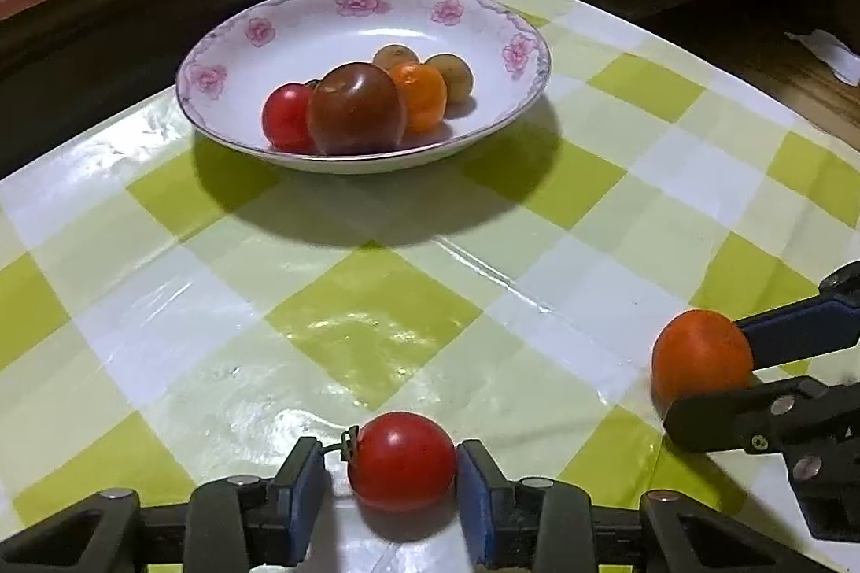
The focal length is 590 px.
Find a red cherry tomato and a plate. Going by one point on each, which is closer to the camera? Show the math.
Red cherry tomato: at (404, 458), depth ≈ 13.7 cm
Plate: at (298, 35), depth ≈ 31.2 cm
Comparison: 13.7 < 31.2
Closer: red cherry tomato
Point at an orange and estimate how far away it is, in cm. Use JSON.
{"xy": [700, 352], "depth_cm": 15.6}
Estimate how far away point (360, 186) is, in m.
0.25
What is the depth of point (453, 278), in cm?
21.4
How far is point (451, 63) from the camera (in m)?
0.26
